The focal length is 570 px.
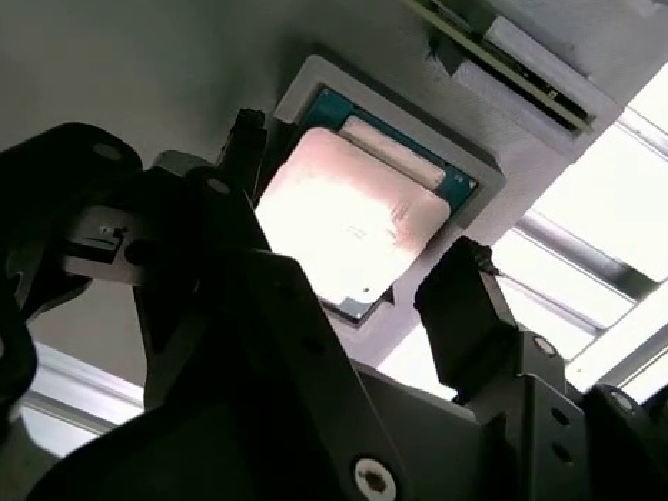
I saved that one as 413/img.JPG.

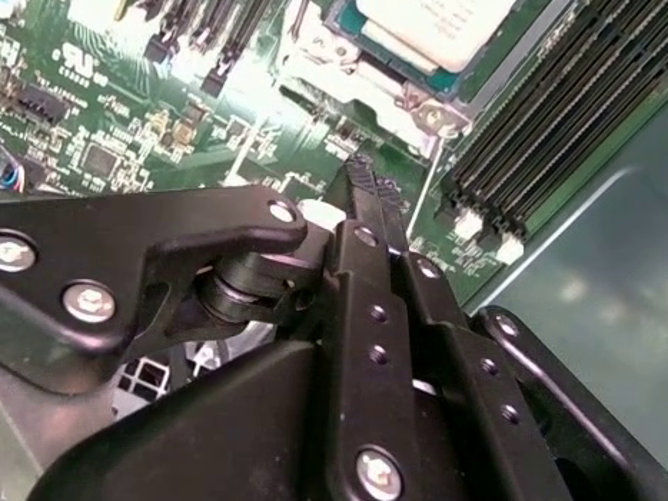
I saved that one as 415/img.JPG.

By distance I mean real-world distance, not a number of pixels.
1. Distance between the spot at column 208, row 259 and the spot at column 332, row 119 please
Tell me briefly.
Best guess: 12.2 centimeters.
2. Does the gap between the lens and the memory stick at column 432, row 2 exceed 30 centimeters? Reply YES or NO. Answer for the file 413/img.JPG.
NO
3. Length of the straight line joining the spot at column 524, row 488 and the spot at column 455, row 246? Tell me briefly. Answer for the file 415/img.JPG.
About 17.1 centimeters apart.
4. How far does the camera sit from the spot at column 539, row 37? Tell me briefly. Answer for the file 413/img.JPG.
Roughly 13.4 centimeters from the viewpoint.
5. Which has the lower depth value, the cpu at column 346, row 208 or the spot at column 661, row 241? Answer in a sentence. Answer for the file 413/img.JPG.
The nearer one is the cpu at column 346, row 208.
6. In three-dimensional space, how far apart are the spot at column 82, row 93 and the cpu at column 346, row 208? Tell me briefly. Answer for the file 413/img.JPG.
About 7.4 centimeters.
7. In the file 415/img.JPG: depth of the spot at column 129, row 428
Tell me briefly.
Around 6.2 centimeters.
